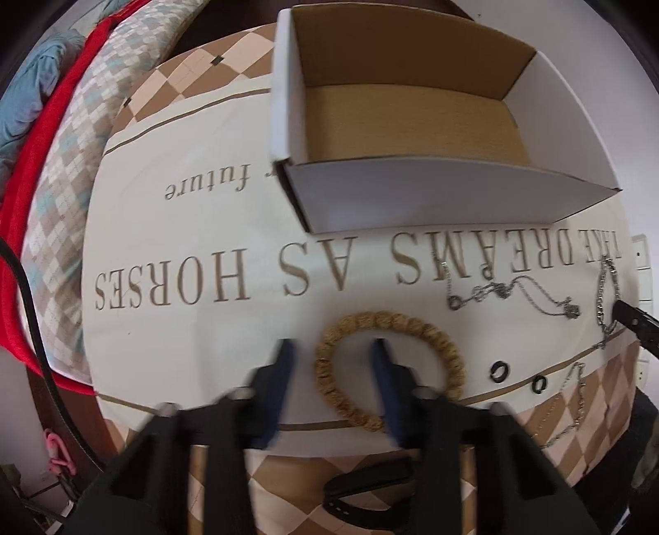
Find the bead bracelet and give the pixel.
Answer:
(411,325)

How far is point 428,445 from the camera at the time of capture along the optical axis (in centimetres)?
5.4

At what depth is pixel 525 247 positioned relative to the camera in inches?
5.08

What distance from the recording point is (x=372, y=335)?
12.8 cm

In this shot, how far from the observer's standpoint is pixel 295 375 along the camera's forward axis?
0.416ft

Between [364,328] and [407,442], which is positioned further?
[364,328]

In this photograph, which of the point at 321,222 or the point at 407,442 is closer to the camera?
the point at 407,442

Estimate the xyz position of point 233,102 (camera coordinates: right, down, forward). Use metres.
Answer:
(-0.074, -0.134, 0.147)

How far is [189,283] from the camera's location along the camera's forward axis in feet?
0.438

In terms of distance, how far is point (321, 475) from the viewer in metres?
0.119

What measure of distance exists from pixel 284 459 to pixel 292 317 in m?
0.089

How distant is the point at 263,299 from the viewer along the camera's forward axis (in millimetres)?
131

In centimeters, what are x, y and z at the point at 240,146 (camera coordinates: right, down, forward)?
(-6.0, -8.7, 14.2)

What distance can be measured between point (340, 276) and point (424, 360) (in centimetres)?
6.4

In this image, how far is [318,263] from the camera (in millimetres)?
132

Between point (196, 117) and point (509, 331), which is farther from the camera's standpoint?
point (196, 117)

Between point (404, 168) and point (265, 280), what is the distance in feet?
0.301

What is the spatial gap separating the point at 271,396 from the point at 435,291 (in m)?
0.097
